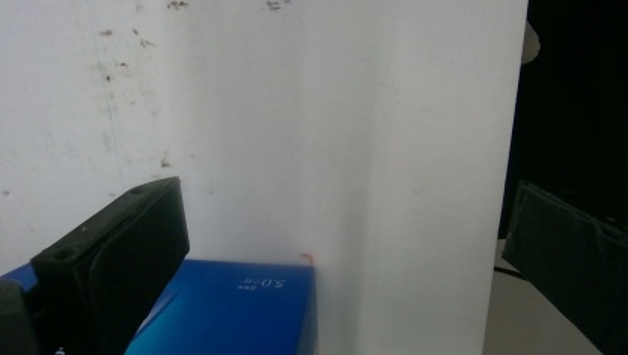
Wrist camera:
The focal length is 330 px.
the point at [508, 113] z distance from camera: 0.222 m
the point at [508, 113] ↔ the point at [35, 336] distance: 0.255 m
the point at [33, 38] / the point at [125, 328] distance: 0.281 m
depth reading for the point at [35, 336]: 0.051 m
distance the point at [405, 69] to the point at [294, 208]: 0.129 m
